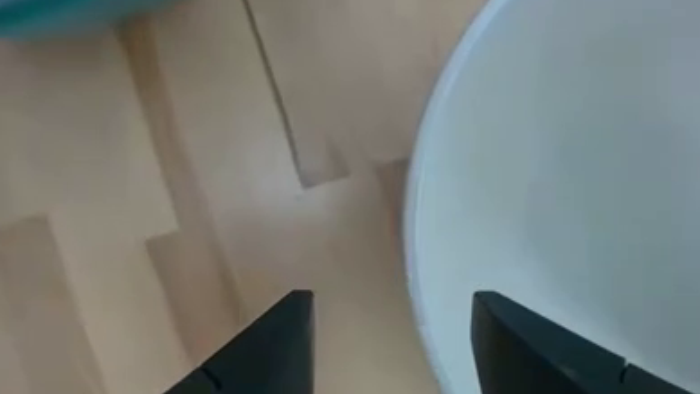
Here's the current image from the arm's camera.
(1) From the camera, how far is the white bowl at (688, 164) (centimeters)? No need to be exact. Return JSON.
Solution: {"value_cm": 18}
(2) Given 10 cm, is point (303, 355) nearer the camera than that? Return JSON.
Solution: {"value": true}
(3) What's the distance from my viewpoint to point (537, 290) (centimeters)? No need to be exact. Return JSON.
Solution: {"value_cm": 18}
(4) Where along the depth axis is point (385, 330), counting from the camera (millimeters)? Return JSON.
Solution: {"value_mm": 196}
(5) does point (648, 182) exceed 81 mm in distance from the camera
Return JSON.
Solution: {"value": true}
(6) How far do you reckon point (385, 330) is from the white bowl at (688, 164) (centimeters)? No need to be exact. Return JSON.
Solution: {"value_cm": 11}
